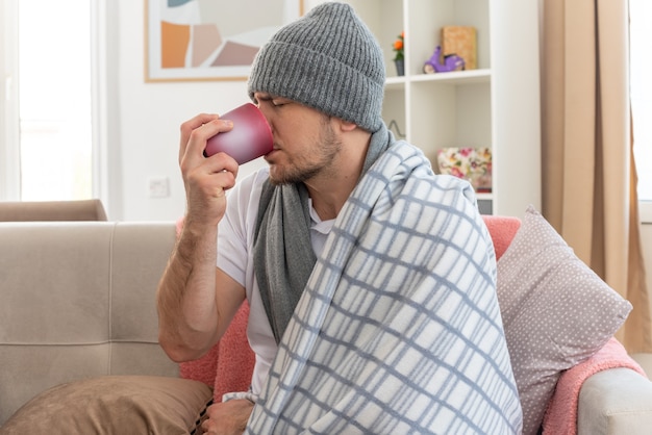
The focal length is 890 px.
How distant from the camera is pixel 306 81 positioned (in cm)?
158

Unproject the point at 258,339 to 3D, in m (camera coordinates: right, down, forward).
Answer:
(-0.13, 0.24, 1.76)

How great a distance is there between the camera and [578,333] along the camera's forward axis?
1551 millimetres

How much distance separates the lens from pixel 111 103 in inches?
167

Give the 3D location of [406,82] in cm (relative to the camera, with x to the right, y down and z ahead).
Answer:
(32, -53, 349)

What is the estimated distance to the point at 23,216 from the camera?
245 centimetres

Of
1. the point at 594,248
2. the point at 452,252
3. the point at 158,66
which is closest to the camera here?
the point at 452,252

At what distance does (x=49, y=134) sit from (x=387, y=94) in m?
1.76

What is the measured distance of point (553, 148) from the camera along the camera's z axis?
338 centimetres

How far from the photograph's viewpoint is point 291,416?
151 cm

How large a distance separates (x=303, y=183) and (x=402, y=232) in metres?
0.28

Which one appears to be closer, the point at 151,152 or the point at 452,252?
the point at 452,252

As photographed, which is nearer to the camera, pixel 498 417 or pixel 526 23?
pixel 498 417

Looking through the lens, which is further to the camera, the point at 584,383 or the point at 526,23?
the point at 526,23

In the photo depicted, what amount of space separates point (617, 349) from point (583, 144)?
1699mm

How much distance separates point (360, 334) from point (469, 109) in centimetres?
237

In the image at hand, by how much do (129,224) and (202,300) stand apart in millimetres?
607

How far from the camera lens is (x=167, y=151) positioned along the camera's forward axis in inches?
167

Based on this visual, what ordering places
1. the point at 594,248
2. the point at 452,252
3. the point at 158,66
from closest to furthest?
the point at 452,252, the point at 594,248, the point at 158,66

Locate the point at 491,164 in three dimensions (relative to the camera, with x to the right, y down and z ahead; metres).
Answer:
(0.63, -0.20, 3.41)

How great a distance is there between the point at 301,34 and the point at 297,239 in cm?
38

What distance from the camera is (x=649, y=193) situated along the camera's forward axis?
11.2ft

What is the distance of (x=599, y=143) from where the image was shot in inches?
129
